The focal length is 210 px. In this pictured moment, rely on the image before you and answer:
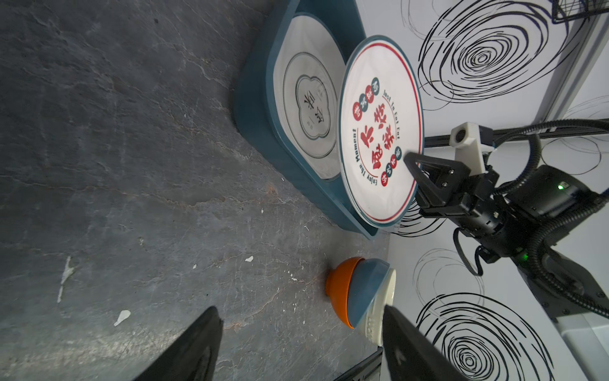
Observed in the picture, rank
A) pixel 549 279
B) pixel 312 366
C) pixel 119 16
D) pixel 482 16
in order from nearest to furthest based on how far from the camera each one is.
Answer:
1. pixel 119 16
2. pixel 549 279
3. pixel 312 366
4. pixel 482 16

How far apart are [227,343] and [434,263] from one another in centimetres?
72.9

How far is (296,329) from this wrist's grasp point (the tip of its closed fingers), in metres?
0.27

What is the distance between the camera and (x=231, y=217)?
22.4 centimetres

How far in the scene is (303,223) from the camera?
1.082ft

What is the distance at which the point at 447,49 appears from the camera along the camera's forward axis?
0.54 metres

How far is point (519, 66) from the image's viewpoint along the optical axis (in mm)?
533

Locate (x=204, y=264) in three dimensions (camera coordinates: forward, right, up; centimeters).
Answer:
(20.2, -9.4, -6.3)

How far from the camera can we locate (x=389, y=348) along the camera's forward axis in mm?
85

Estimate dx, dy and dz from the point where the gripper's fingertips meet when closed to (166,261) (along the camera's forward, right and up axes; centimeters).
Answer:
(8.1, -11.2, -0.1)

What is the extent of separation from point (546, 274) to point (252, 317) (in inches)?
14.53

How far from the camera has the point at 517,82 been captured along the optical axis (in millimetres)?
567

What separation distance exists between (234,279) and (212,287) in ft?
0.09

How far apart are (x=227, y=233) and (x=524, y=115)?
0.91 m

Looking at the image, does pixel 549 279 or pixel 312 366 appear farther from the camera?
pixel 312 366

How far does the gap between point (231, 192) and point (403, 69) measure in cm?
25.3

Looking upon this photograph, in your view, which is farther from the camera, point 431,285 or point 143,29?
point 431,285

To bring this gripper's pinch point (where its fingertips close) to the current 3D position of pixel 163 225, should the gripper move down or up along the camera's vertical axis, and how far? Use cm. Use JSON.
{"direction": "up", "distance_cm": 2.7}

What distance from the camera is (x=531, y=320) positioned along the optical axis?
1.850 feet

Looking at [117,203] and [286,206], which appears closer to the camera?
[117,203]

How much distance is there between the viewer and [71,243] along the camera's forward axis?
0.432 feet

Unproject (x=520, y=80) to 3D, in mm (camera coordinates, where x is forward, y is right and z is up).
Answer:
(561, 580, 280)

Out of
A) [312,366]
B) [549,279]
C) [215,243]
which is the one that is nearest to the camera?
[215,243]

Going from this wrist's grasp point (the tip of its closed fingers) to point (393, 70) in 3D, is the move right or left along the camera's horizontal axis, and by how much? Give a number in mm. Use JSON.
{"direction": "right", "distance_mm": 112}

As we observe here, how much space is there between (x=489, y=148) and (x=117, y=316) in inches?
18.46

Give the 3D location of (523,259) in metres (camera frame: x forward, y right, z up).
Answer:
(0.289, 0.303, -0.084)

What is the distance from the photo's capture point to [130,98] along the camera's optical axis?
0.504 ft
